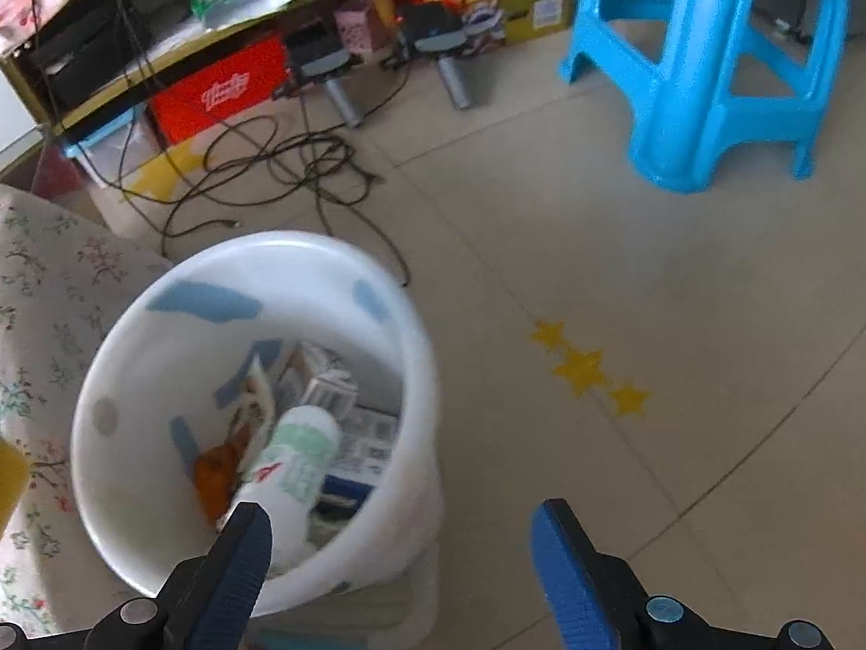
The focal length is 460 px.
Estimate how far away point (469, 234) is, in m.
0.54
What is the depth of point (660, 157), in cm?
49.7
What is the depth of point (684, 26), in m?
0.34
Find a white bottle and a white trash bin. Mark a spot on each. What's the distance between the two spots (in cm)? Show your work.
White bottle: at (286, 478), depth ≈ 21.1 cm
White trash bin: at (160, 384), depth ≈ 24.8 cm
Difference across the image ≈ 9.7 cm
Depth difference = 24.8 - 21.1 = 3.7 cm
Straight-line distance = sqrt(difference across the image^2 + depth difference^2) = sqrt(9.7^2 + 3.7^2) = 10.4 cm
